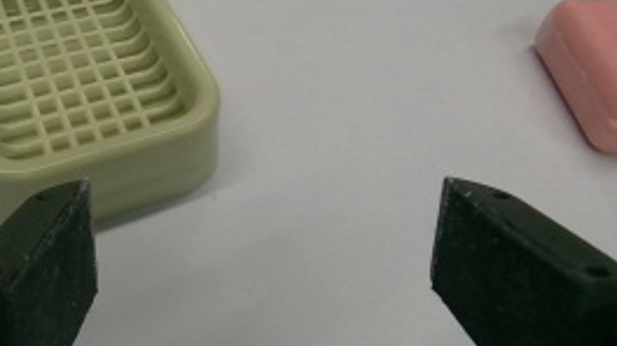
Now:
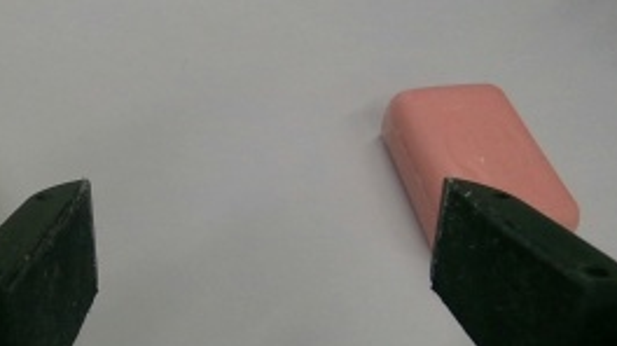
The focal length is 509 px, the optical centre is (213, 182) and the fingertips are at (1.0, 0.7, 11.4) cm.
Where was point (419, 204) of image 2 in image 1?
[583, 103]
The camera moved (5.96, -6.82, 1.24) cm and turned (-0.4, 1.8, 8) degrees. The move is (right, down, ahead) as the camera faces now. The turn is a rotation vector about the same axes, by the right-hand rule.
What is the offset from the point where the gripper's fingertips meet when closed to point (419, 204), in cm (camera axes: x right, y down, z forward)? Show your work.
Same point in image 1: (583, 103)
Lens distortion: small
With the camera's turn undone = (583, 103) rotated by (0.4, -1.8, -8) degrees = (545, 52)
Parallax in y = 52 − 204 = -152 px
Pixels from centre = 52 − 182 = -130 px
Depth = (focal length × move down − pixels from centre × move ahead) / parallax = (509 × (-6.82) − (-130) × 1.24) / (-152) = (-3471.38 − (-161.2)) / (-152) = -3310.18 / (-152) = 21.8 cm
Right of the camera = (x − centre x) × depth / focal length = (419 − 213) × 21.8 / 509 = 8.8 cm
Down from the camera = (y − centre y) × depth / focal length = (204 − 182) × 21.8 / 509 = 0.9 cm
From the fingertips = (right, down, depth) − fingertips = (8.8, 0.9, 21.8) − (1.0, 0.7, 11.4) = (7.8, 0.2, 10.4) cm
Would the fingertips close on that exact spot? no
